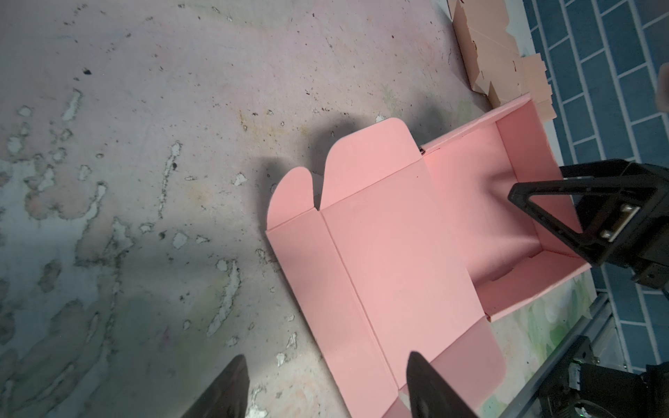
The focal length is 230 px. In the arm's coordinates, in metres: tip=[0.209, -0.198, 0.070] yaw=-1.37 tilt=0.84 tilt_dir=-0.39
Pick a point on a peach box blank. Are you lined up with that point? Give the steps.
Peach box blank: pixel (416, 256)
Where the gripper would land if lowered straight down: (269, 334)
Gap right in the picture ≈ 0.104 m
Gap up in the picture ≈ 0.047 m
Picture right, in the arm's axes = (cos(yaw), sin(yaw)) = (cos(-1.37), sin(-1.37)) = (0.199, -0.980)
Picture up, in the arm's axes = (-sin(yaw), cos(yaw)) = (0.980, 0.199)
Move = gap right · picture right + gap up · picture up = 0.104 · (0.199, -0.980) + 0.047 · (0.980, 0.199) = (0.067, -0.093) m
New position = tip + move = (0.209, -0.198) + (0.067, -0.093) = (0.276, -0.291) m
Distance to move = √(0.067² + (-0.093)²) = 0.115 m
Lined up (within 0.02 m)? 0.115 ≥ 0.02, so no
